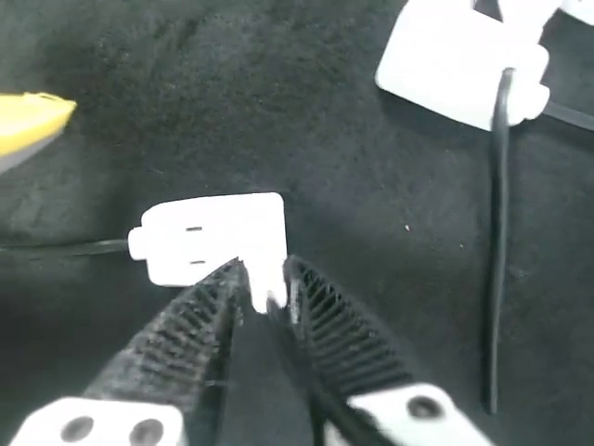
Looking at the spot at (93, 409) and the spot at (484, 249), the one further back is the spot at (484, 249).
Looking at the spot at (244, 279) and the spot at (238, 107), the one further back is the spot at (238, 107).
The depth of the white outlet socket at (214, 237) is 5.7 inches.
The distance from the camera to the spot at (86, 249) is 6.5 inches.
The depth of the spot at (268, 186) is 6.3 inches.
